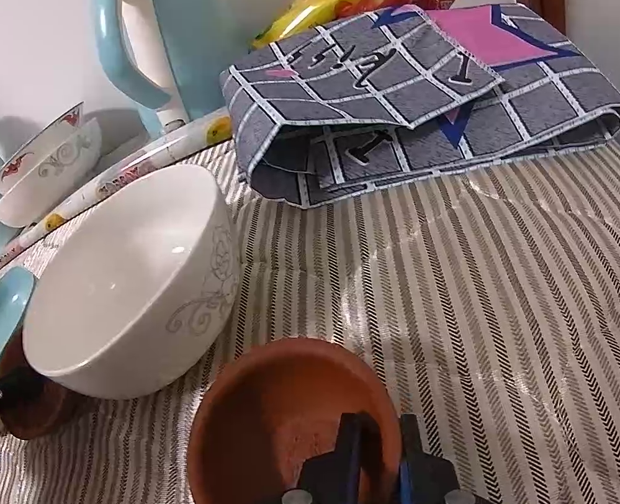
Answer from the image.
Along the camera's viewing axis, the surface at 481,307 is 145 millimeters out.
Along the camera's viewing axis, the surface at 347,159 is 228 millimeters out.
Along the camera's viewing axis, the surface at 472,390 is 122 millimeters out.
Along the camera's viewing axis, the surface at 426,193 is 207 millimeters out.
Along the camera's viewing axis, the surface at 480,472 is 100 millimeters out.
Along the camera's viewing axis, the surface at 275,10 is 434 millimeters out.
